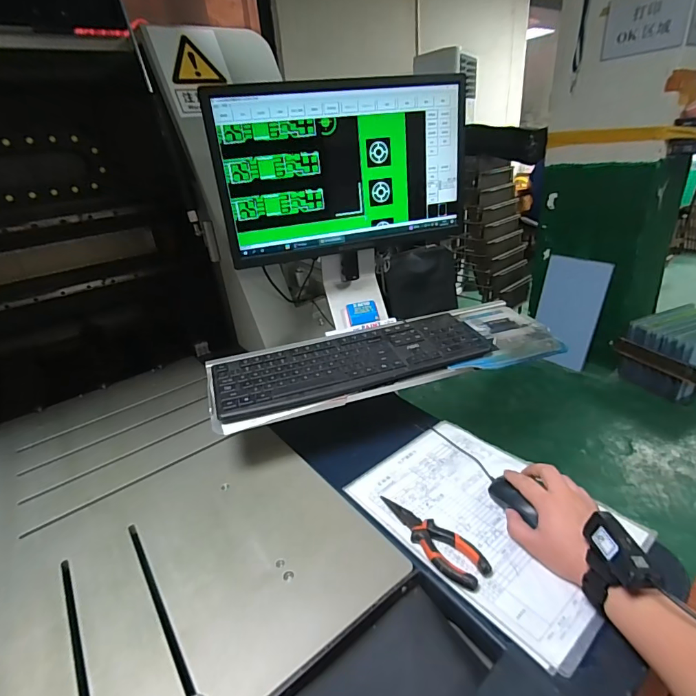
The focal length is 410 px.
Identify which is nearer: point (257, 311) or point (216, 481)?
point (216, 481)

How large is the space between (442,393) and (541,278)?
949 millimetres

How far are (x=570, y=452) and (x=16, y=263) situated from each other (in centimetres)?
206.1

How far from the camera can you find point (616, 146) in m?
1.955

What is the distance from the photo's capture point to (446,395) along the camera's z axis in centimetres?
222.8

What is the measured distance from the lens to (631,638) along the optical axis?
36.0 centimetres

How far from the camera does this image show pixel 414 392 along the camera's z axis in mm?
2371

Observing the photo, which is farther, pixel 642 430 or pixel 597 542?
pixel 642 430

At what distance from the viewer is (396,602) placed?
44.4 centimetres

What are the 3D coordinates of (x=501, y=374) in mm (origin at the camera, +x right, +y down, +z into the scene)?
(863, 149, 2306)

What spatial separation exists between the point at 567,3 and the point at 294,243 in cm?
214.5

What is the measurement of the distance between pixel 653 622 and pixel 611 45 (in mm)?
2354

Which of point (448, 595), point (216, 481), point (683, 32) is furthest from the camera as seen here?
point (683, 32)

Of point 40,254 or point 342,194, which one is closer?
point 342,194

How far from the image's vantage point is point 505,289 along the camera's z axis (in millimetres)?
2730

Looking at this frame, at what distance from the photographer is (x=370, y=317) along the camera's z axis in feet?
2.643

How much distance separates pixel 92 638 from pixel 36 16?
1.264 m

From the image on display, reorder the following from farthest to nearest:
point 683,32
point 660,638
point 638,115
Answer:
1. point 638,115
2. point 683,32
3. point 660,638

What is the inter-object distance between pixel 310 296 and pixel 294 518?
586 mm

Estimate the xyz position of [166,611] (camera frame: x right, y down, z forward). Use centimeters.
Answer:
(-19.3, 28.1, 43.8)

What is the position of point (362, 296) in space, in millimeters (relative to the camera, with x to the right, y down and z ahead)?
(30, -102, 820)

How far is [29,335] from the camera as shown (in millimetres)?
1637

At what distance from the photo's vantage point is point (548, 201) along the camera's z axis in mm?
2312
